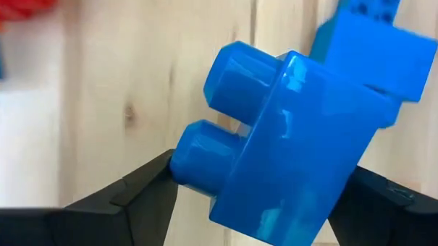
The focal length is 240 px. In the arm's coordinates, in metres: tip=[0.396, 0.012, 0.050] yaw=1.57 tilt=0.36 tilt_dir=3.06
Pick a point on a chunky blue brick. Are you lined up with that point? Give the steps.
Chunky blue brick: at (296, 145)
Where the gripper would land: (247, 159)
Gap right in the image ~ 0.011 m
Gap up in the image ~ 0.010 m
Image right, in the arm's axes = (cos(yaw), sin(yaw)) = (cos(1.57), sin(1.57)) = (0.001, 1.000)
Image up, in the arm's axes = (-sin(yaw), cos(yaw)) = (-1.000, 0.001)
Move = gap right * image right + gap up * image up = 0.011 * (0.001, 1.000) + 0.010 * (-1.000, 0.001) = (-0.010, 0.011) m
Goal = tip + move = (0.396, 0.012) + (-0.010, 0.011) = (0.386, 0.023) m
Distance to move = sqrt((-0.010)**2 + 0.011**2) = 0.015 m
Lined up (within 0.02 m)? 0.015 < 0.02, so yes
